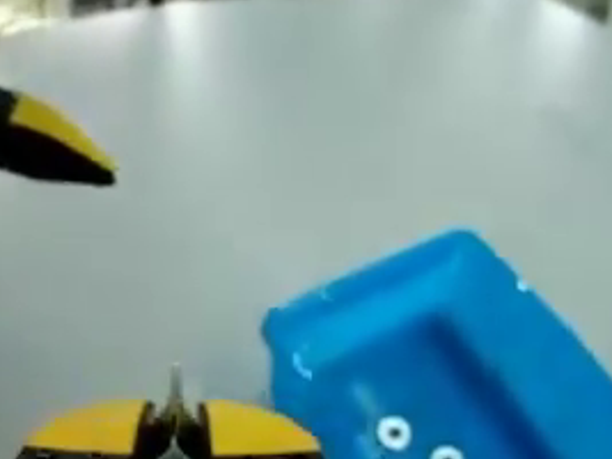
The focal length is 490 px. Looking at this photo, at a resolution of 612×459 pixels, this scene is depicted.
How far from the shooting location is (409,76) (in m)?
0.523

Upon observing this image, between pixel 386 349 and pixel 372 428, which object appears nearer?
pixel 372 428

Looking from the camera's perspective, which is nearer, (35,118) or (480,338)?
(35,118)

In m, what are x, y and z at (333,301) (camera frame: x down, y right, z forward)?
(0.031, 0.013, 0.212)

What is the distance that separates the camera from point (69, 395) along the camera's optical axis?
0.206 metres

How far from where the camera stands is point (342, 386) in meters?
0.231

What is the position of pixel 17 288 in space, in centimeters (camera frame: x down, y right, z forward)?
(3.9, -16.5, 24.7)

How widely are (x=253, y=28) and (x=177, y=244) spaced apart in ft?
1.336

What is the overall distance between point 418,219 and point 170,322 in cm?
18.3

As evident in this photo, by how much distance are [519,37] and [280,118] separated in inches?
20.02

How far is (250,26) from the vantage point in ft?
1.981

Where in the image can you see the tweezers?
(173, 391)

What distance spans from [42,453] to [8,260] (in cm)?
23.6

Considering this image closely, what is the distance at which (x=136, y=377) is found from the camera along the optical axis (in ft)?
0.728

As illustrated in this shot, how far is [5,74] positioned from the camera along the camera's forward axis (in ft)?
1.493

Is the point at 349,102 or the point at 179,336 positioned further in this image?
the point at 349,102

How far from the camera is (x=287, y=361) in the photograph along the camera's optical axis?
0.615ft

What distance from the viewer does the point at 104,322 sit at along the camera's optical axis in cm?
24.3
